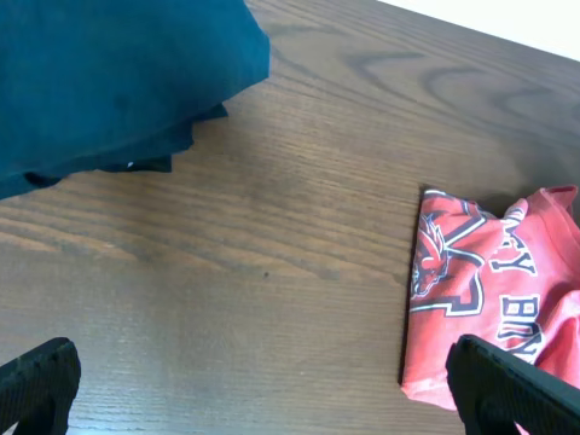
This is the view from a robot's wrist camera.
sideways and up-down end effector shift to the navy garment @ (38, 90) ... left: 13 cm; up: 4 cm
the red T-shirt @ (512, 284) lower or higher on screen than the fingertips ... higher
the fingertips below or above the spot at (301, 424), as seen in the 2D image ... above
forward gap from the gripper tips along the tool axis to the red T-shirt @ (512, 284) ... 23 cm
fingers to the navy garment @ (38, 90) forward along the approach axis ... 17 cm
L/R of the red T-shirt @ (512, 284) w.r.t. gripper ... right
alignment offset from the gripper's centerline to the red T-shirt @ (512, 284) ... right: 23 cm; down: 15 cm
